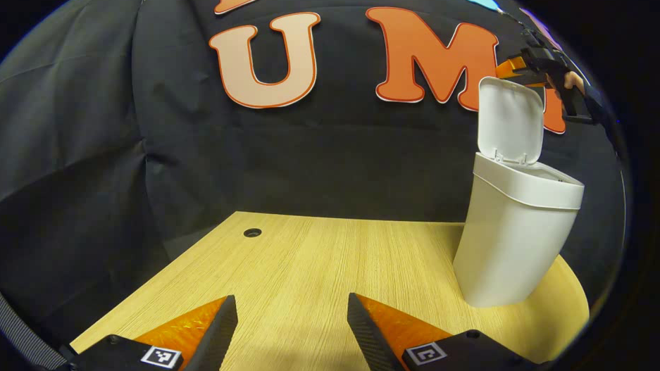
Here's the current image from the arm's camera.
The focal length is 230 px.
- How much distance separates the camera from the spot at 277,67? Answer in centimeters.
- 46.4 centimeters.
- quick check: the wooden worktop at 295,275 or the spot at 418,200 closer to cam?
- The wooden worktop at 295,275.
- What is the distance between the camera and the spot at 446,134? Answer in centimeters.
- 51.4 centimeters.
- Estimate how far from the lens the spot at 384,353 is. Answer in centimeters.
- 7.1 centimeters.
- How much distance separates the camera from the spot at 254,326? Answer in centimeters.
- 30.5 centimeters.
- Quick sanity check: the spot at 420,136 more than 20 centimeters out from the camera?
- Yes.
